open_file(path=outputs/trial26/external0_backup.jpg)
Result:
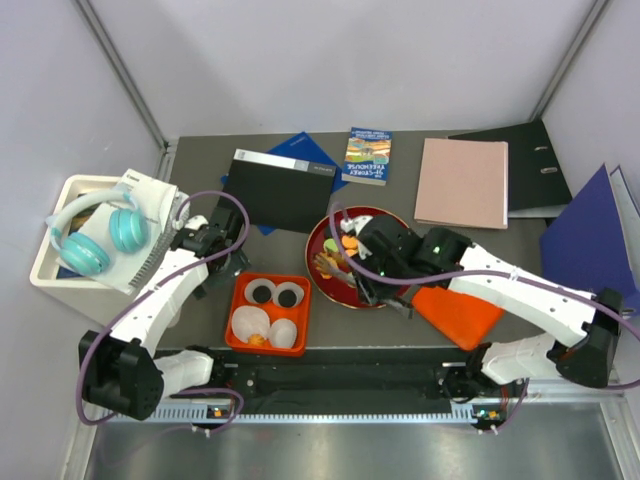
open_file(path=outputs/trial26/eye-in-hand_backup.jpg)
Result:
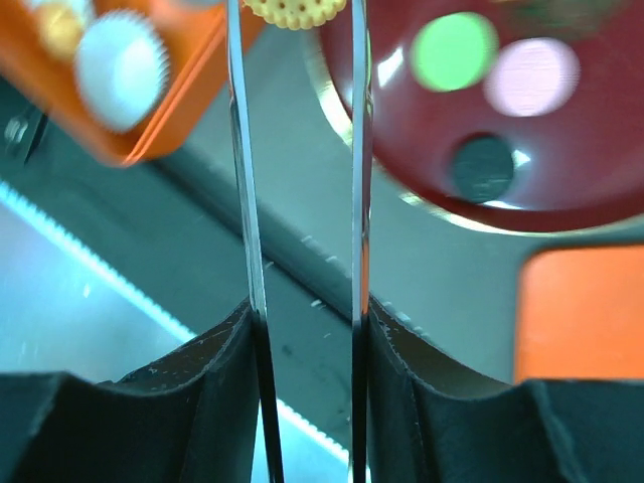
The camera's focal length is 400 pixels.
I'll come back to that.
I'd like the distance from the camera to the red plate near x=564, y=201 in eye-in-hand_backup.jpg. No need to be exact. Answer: ~0.27 meters
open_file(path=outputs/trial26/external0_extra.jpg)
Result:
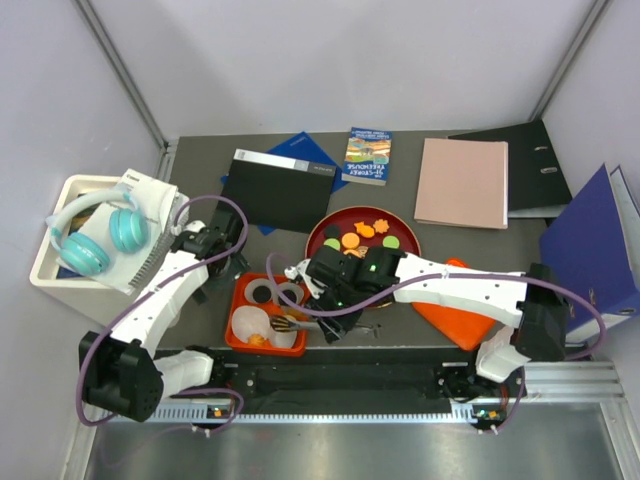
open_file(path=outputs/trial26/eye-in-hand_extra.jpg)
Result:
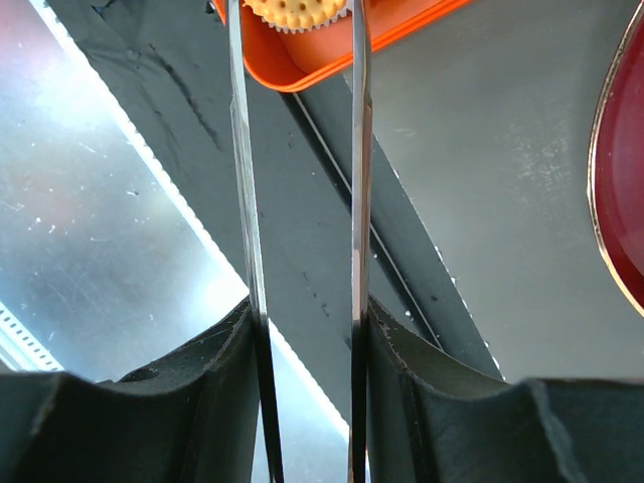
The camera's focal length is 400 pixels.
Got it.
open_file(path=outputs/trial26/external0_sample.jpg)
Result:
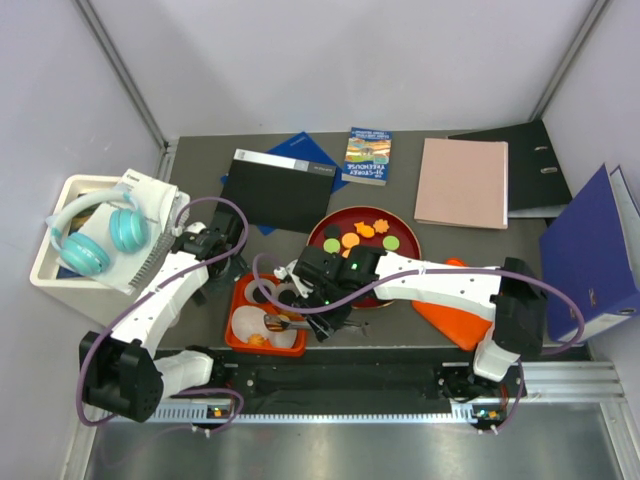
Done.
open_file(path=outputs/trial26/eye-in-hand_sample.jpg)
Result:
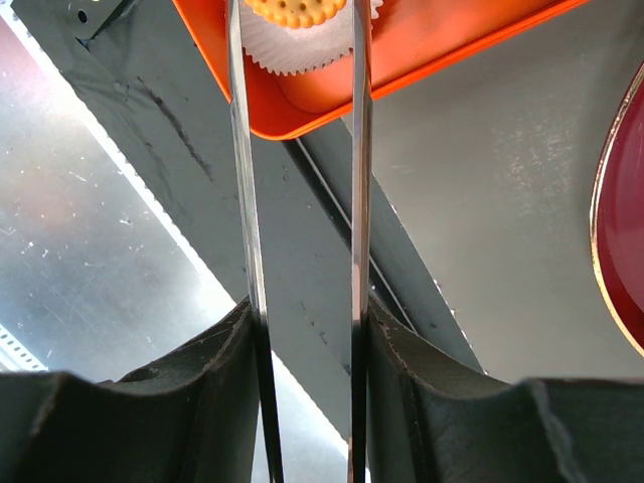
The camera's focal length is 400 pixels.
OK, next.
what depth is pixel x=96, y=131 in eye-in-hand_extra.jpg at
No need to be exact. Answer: ~0.30 meters
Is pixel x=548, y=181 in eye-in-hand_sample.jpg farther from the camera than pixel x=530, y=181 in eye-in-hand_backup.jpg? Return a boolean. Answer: False
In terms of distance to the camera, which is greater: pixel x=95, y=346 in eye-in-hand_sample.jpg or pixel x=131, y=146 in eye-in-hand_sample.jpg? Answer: Pixel x=95, y=346 in eye-in-hand_sample.jpg
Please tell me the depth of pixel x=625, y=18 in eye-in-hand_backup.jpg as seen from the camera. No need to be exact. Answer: ~0.23 meters
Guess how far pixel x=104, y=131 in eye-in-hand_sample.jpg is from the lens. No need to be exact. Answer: ~0.28 meters
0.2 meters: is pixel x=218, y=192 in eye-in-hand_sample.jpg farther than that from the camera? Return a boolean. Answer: True
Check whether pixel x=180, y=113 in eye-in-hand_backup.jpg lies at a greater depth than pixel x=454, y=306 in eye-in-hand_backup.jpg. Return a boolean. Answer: False
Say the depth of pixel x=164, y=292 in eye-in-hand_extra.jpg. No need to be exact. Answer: ~0.37 meters
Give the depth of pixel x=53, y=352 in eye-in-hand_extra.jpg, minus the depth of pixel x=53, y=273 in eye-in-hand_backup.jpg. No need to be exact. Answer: 0.10 meters
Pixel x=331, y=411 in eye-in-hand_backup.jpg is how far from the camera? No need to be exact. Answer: ~0.38 meters
